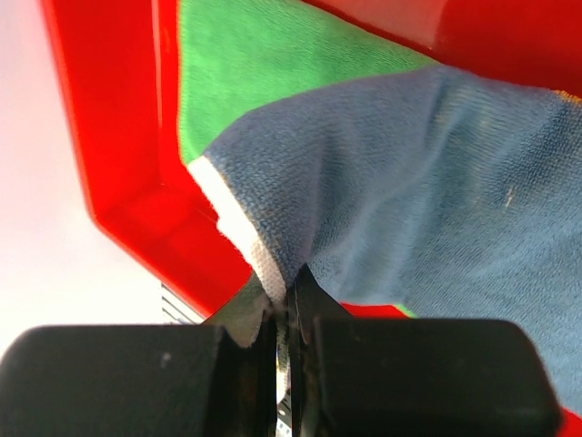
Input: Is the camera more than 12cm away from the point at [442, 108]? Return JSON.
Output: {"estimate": true}
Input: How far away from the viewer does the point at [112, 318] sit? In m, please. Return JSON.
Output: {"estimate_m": 0.469}
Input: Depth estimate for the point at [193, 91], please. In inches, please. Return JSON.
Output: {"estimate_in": 10.0}
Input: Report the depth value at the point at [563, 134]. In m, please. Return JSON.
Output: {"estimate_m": 0.140}
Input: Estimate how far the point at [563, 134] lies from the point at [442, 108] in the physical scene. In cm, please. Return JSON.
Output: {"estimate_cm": 4.8}
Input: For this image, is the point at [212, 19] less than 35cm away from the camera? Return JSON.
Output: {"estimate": true}
